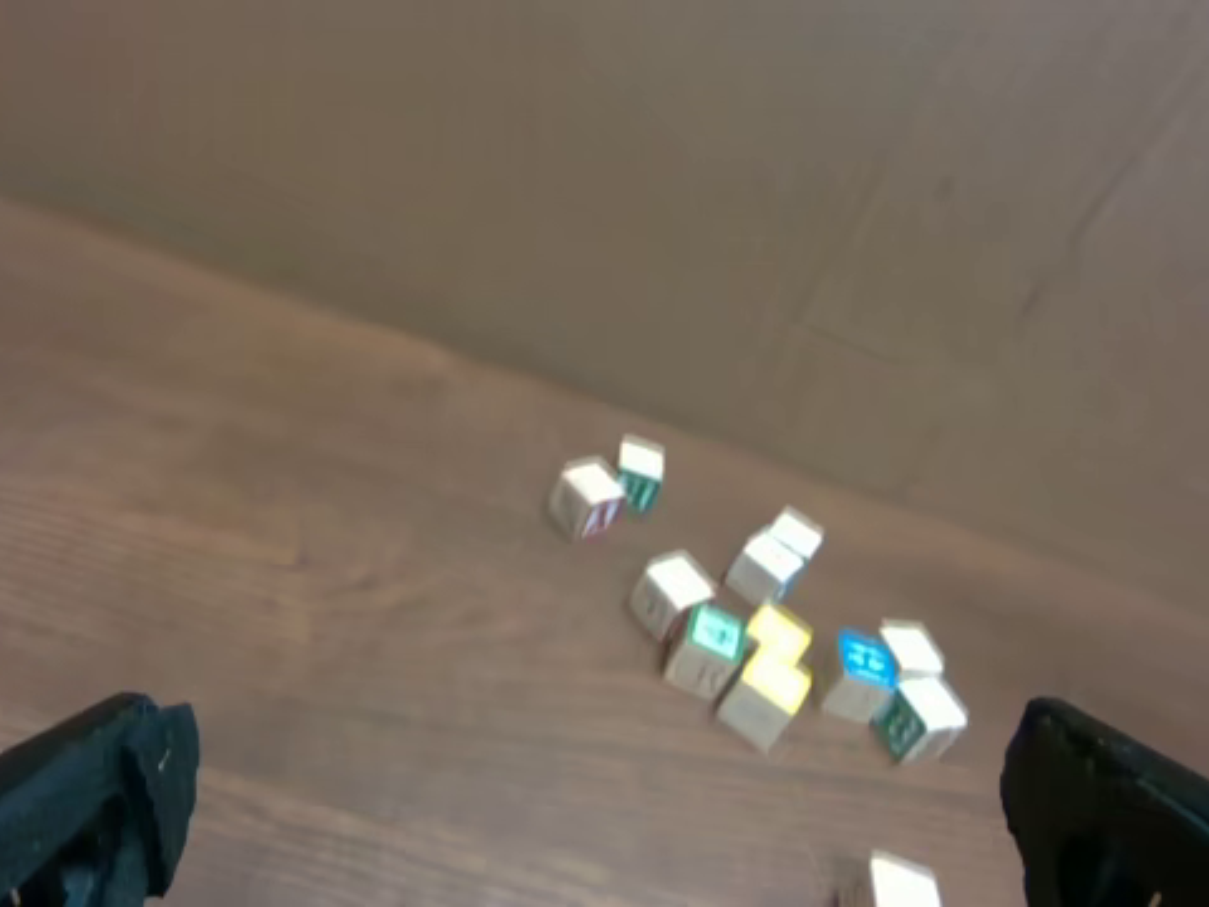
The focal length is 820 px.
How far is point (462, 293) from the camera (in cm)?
62.6
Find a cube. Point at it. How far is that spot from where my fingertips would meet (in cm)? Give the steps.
Where the fingertips would meet: pixel (561, 745), depth ≈ 9.5 cm
Cube: pixel (709, 643), depth ≈ 40.8 cm
Forward = object depth - fingertip depth = 40.8 - 9.5 = 31.3 cm
Right of the fingertips ≈ 7.0 cm
Down from the fingertips ≈ 6.0 cm
Distance = √(forward² + right² + down²) = √(31.3² + 7.0² + 6.0²) = 32.6 cm
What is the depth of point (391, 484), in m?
0.475
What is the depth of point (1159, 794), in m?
0.070
